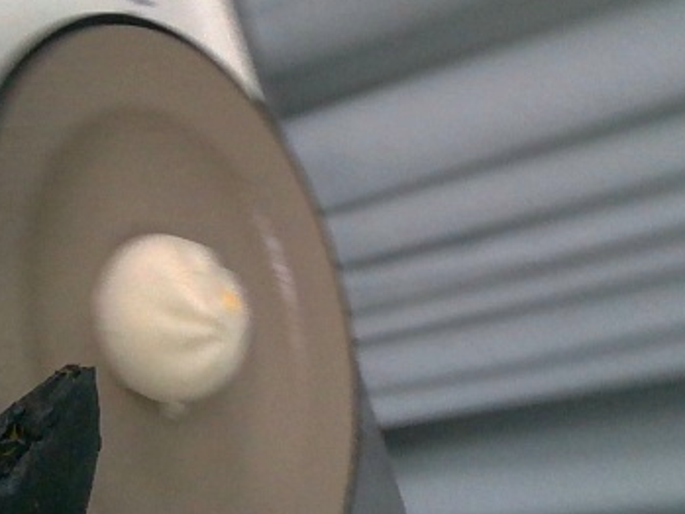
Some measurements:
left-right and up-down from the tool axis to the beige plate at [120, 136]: 8.4 centimetres to the left, then 4.3 centimetres down
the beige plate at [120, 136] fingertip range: 19.8 centimetres
